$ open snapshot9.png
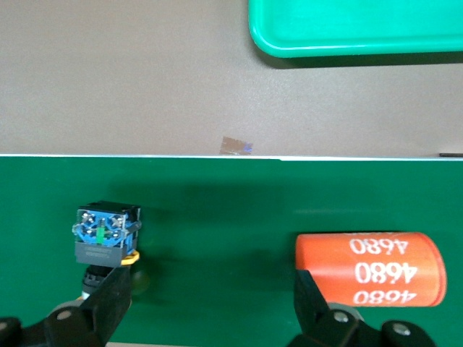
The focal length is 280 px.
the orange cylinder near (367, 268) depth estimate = 17 cm.
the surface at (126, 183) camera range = 21 cm.
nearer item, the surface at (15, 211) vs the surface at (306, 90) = The surface at (15, 211).
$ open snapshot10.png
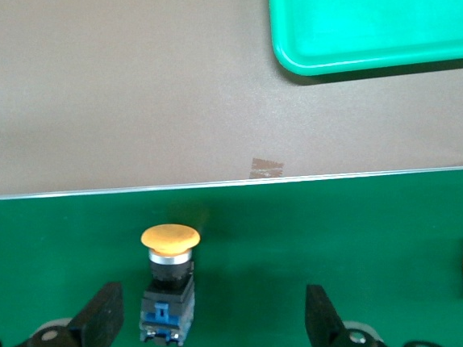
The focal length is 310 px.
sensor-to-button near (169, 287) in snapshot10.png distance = 21 cm.
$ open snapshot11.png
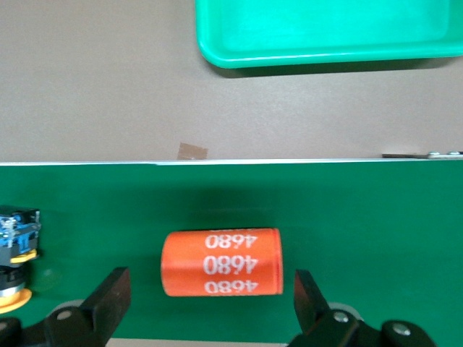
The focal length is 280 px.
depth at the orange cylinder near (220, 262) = 18 cm.
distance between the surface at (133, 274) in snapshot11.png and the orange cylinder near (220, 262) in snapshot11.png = 9 cm.
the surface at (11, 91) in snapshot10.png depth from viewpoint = 31 cm.
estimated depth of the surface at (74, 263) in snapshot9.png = 22 cm.
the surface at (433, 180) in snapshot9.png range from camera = 19 cm.
